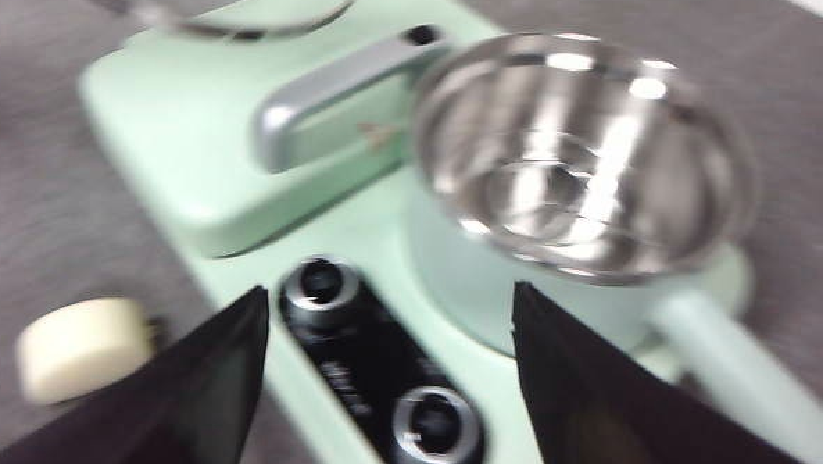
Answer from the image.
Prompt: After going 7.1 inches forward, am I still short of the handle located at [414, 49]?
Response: Yes

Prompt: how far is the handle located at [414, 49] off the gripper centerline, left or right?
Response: 1.4 centimeters right

